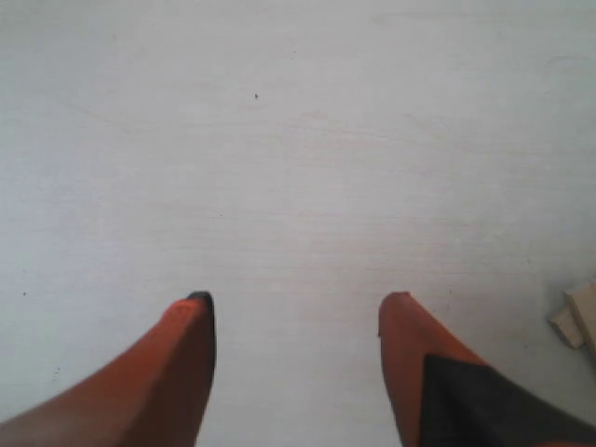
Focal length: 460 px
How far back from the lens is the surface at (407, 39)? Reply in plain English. Roughly 25.8 centimetres from the viewpoint.
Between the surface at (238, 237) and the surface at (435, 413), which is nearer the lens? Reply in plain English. Closer: the surface at (435, 413)
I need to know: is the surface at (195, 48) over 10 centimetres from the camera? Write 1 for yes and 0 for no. 1
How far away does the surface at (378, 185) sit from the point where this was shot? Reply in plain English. It's roughly 24.4 centimetres from the lens.
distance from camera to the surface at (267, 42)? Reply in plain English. About 25.1 centimetres.
